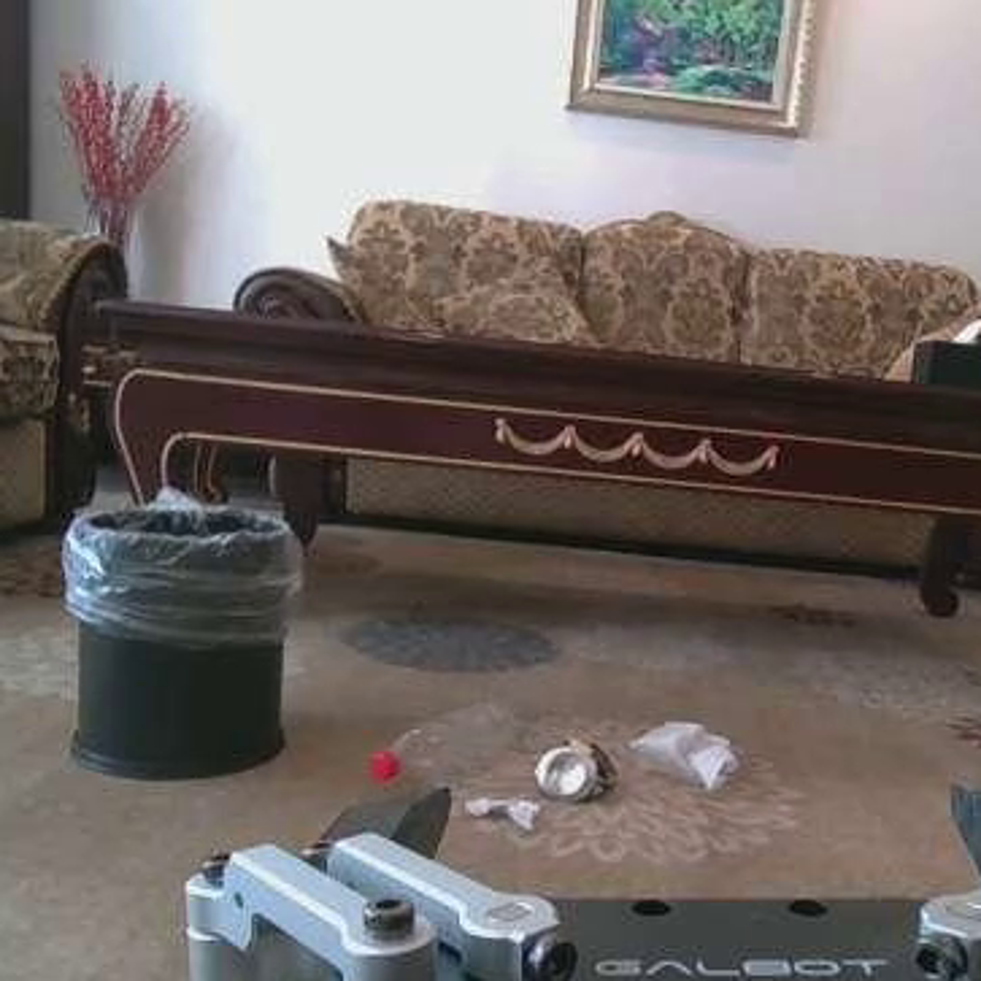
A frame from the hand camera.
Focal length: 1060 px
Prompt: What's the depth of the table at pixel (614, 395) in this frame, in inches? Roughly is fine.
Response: 67in.

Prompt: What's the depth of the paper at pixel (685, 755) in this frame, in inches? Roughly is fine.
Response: 51in.

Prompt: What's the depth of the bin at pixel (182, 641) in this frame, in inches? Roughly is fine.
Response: 43in.

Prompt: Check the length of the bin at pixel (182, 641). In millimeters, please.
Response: 317mm.

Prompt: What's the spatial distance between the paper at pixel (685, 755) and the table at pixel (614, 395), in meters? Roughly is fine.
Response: 0.65m.

